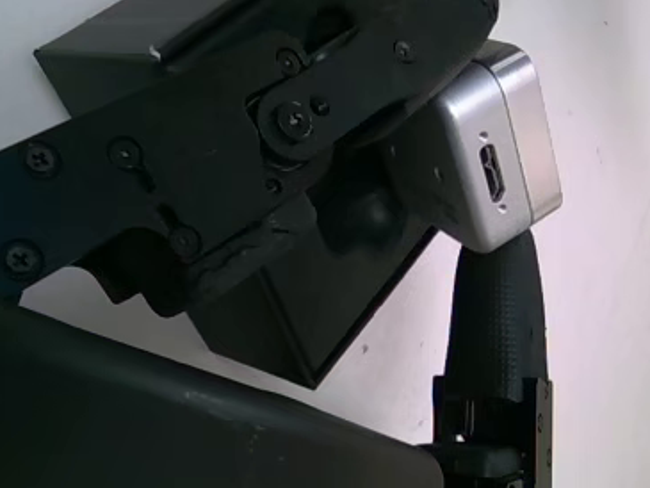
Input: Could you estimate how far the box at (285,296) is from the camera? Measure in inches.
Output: 5.9 inches
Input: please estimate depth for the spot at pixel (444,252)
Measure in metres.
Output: 0.269 metres
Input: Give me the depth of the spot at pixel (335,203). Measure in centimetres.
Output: 15.9 centimetres
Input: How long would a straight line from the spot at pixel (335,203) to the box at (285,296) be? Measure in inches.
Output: 1.0 inches
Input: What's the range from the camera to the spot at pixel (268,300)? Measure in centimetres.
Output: 14.8 centimetres
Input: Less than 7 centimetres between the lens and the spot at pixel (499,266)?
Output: no
